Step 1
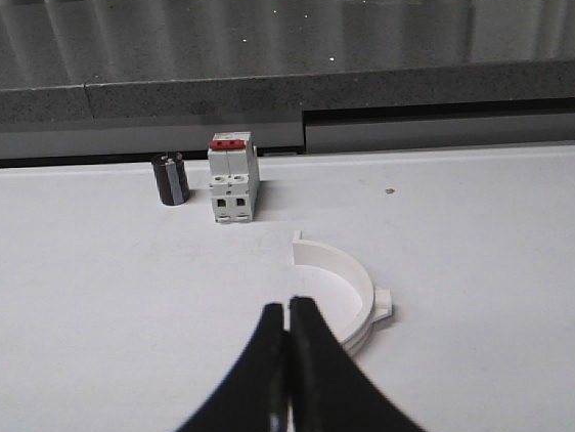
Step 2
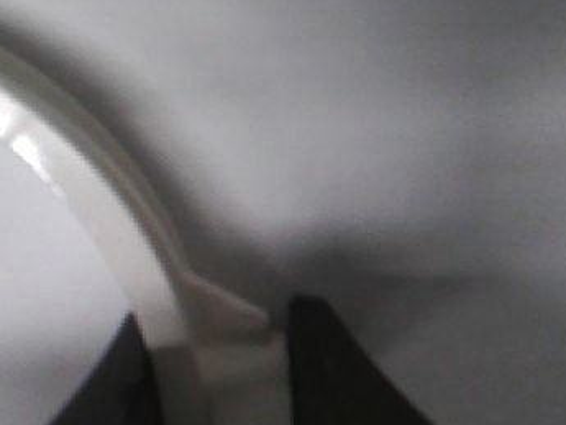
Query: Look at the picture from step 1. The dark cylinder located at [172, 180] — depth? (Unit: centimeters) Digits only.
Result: 49.0
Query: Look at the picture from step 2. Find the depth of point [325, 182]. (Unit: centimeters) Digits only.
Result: 12.1
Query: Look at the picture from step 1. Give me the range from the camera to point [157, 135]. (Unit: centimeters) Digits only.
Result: 57.8
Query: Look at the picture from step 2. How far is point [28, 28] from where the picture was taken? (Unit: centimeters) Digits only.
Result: 11.5
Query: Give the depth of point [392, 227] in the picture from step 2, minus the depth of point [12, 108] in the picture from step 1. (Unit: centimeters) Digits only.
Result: -42.9
